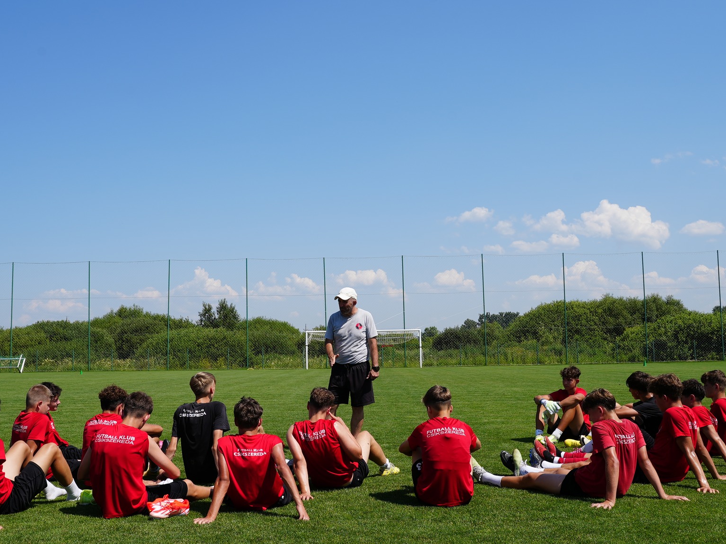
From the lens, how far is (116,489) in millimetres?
5146

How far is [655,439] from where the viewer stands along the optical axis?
20.7ft

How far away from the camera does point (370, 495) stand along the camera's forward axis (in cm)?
591

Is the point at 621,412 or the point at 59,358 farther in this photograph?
the point at 59,358

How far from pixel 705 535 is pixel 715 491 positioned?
1396 mm

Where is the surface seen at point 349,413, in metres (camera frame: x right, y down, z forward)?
(-0.28, 2.81, 12.72)

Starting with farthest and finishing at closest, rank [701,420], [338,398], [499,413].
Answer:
[499,413] → [338,398] → [701,420]

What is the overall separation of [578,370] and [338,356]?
310cm

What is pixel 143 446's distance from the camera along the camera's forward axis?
5175 mm

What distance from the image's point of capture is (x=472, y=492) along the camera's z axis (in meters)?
5.48

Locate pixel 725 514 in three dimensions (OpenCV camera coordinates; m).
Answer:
(2.80, 1.88, 5.03)

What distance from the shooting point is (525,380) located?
21410 mm

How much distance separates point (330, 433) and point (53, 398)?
9.09ft

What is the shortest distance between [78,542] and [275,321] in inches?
1584

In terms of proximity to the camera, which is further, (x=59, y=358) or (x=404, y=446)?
(x=59, y=358)

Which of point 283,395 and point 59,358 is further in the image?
point 59,358

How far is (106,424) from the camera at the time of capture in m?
5.26

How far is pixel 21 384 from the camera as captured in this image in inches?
920

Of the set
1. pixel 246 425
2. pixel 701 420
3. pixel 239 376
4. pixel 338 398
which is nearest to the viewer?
pixel 246 425

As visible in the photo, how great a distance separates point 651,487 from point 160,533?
435cm

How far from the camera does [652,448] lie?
6.31 meters

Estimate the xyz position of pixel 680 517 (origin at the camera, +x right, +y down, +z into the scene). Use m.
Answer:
(2.41, 1.87, 4.93)

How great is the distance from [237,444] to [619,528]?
295cm
